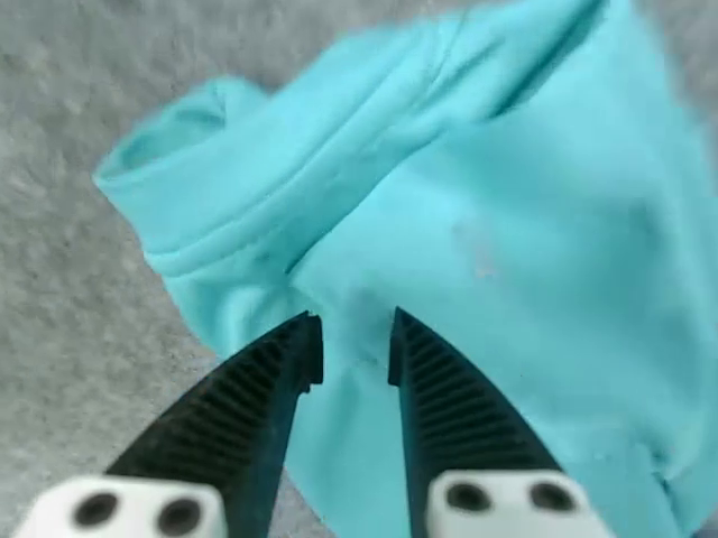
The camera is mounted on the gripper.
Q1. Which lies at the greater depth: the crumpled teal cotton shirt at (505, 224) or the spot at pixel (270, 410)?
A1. the crumpled teal cotton shirt at (505, 224)

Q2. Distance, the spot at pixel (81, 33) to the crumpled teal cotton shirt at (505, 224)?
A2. 115 mm

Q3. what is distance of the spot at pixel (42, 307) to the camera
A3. 162 mm

